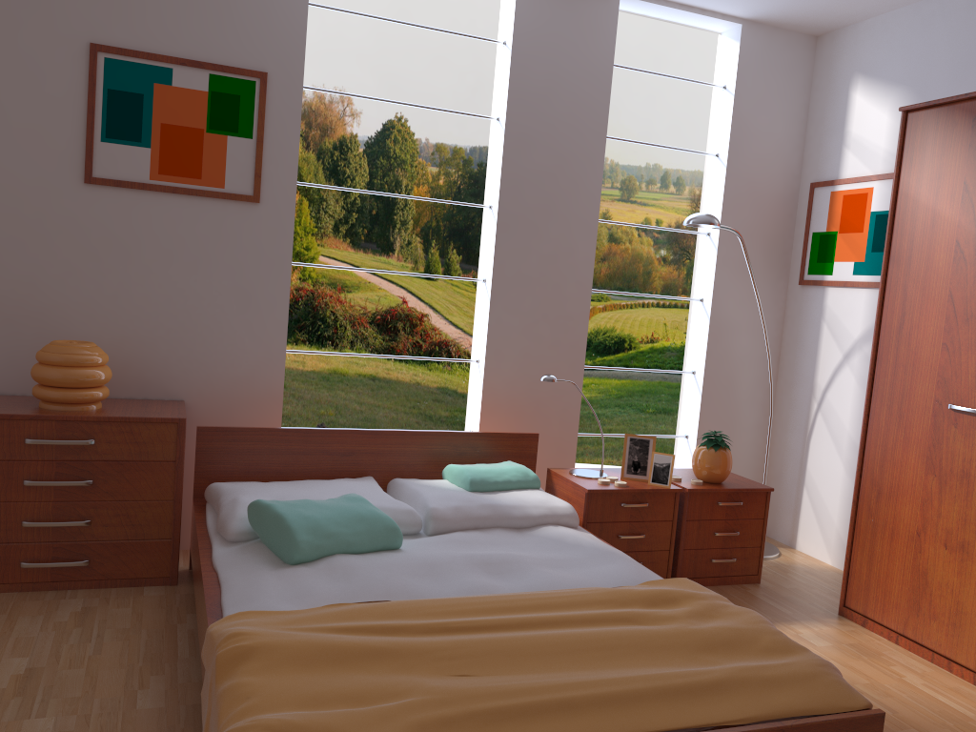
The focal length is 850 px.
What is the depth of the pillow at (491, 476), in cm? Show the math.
Opposite edges: (443, 479), (536, 473)
Physical span ≈ 37.1 cm
Span in the image = √((536 − 443)² + (479 − 473)²) = 93 px
Depth = focal length × physical span ÷ span in the image = 850 × 37.1 ÷ 93 = 339.1 cm
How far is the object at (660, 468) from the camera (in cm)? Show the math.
Opposite edges: (664, 453), (660, 485)
Physical span ≈ 13.2 cm
Span in the image = √((664 − 660)² + (485 − 453)²) = 32 px
Depth = focal length × physical span ÷ span in the image = 850 × 13.2 ÷ 32 = 350.6 cm
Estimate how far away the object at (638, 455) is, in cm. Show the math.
Opposite edges: (640, 435), (636, 480)
Physical span ≈ 19.0 cm
Span in the image = √((640 − 636)² + (480 − 435)²) = 45 px
Depth = focal length × physical span ÷ span in the image = 850 × 19.0 ÷ 45 = 358.9 cm
